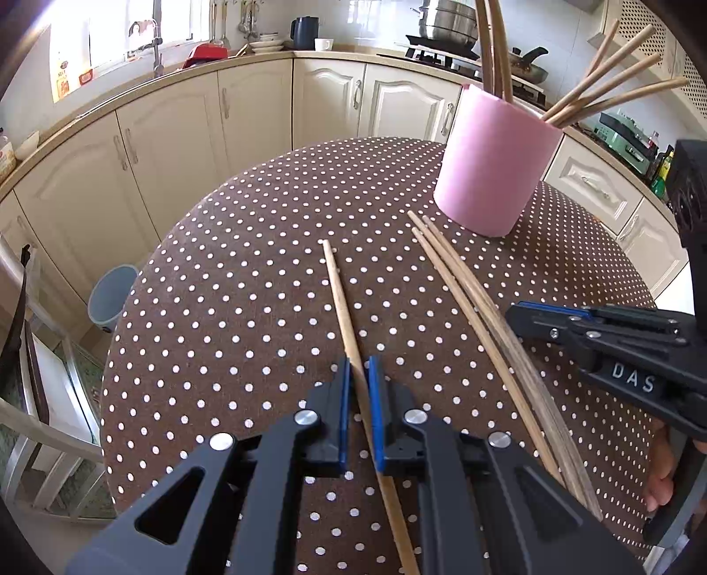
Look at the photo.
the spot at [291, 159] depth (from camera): 25.0 cm
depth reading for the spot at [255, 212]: 19.4 cm
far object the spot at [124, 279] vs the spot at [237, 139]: the spot at [237, 139]
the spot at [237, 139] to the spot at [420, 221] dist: 117.9 cm
